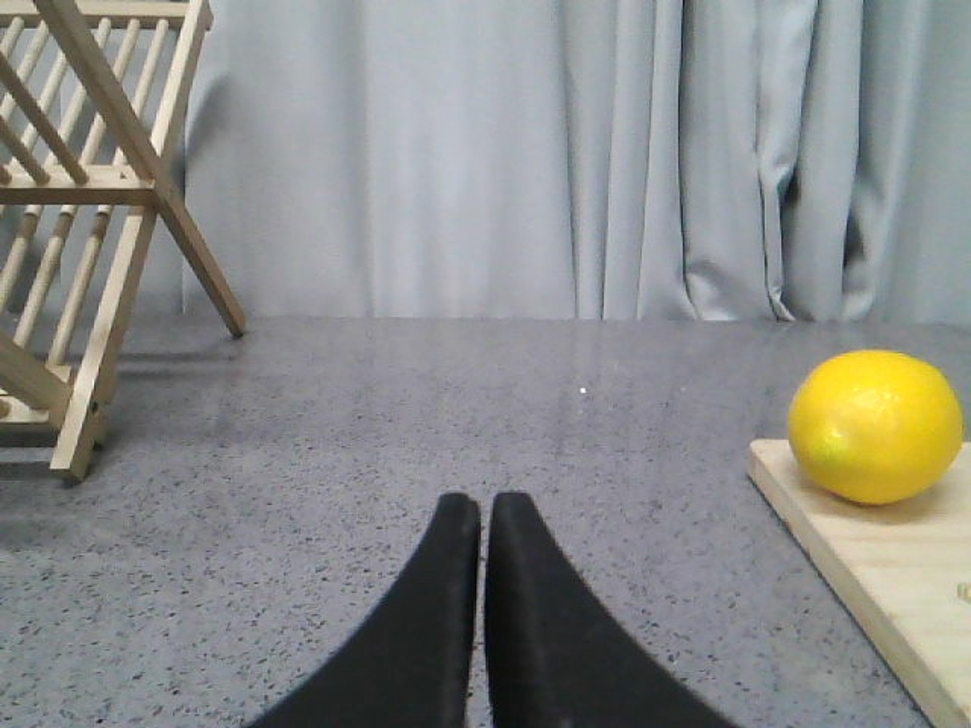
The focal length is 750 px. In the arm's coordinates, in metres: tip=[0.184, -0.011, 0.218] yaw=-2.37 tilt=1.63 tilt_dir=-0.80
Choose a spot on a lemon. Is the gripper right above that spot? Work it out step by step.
Lemon: pixel (874, 416)
Spot straight below the gripper: below the picture
Offset right in the picture: about 0.163 m
Offset up in the picture: about 0.182 m
Picture right, in the arm's axes = (cos(yaw), sin(yaw)) = (cos(-2.37), sin(-2.37)) = (-0.717, -0.697)
Picture up, in the arm's axes = (-sin(yaw), cos(yaw)) = (0.697, -0.717)
Move = offset right * picture right + offset up * picture up = 0.163 * (-0.717, -0.697) + 0.182 * (0.697, -0.717) = (0.010, -0.244) m
Goal = tip + move = (0.184, -0.011) + (0.010, -0.244) = (0.194, -0.255) m
Distance to move = sqrt(0.010^2 + (-0.244)^2) = 0.244 m
Lined up (within 0.02 m)? 0.244 >= 0.02, so no
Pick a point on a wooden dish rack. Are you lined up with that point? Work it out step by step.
Wooden dish rack: pixel (96, 75)
Spot straight below the gripper: below the picture
Offset right in the picture: about -0.194 m
Offset up in the picture: about 0.308 m
Picture right, in the arm's axes = (cos(yaw), sin(yaw)) = (cos(-2.37), sin(-2.37)) = (-0.717, -0.697)
Picture up, in the arm's axes = (-sin(yaw), cos(yaw)) = (0.697, -0.717)
Move = offset right * picture right + offset up * picture up = -0.194 * (-0.717, -0.697) + 0.308 * (0.697, -0.717) = (0.354, -0.086) m
Goal = tip + move = (0.184, -0.011) + (0.354, -0.086) = (0.538, -0.097) m
Distance to move = sqrt(0.354^2 + (-0.086)^2) = 0.364 m
Lined up (within 0.02 m)? 0.364 >= 0.02, so no
